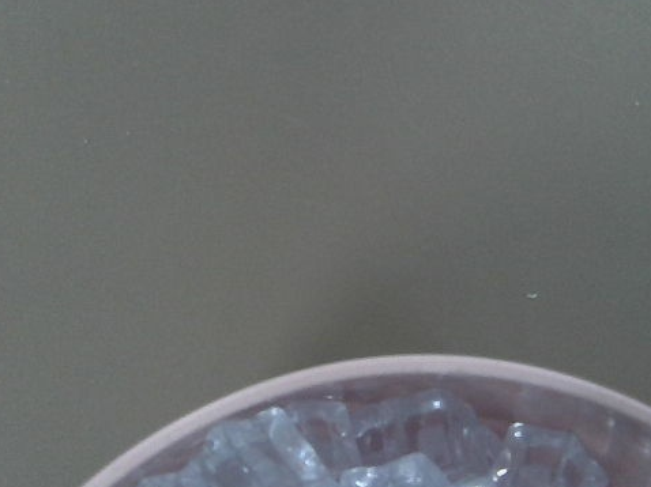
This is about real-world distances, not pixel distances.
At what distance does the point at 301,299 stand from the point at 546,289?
86 millimetres

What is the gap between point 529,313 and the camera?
0.721 feet

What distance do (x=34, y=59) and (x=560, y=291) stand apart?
0.199 meters

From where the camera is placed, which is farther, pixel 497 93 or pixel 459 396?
pixel 497 93

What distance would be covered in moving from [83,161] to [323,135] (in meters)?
0.083

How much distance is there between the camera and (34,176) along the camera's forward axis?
218 millimetres

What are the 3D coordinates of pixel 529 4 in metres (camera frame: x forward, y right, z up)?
(0.231, 0.073, 0.086)

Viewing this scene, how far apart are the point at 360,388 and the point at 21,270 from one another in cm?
12.4

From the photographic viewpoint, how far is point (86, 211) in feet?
0.714

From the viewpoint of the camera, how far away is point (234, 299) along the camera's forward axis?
21.7 cm

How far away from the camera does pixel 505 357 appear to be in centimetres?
21.8

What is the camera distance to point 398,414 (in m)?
0.170

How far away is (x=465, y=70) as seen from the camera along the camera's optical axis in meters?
0.227

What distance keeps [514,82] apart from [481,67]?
13 millimetres

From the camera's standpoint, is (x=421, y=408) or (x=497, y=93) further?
(x=497, y=93)

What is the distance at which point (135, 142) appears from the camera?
22.1 centimetres

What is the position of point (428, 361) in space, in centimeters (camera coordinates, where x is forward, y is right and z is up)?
(19.3, 3.2, -3.6)

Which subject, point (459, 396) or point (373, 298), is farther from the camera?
point (373, 298)

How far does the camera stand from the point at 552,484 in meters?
0.163

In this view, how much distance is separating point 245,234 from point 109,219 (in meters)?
0.046

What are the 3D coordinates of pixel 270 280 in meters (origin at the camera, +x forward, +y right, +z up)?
(0.218, -0.019, -0.013)
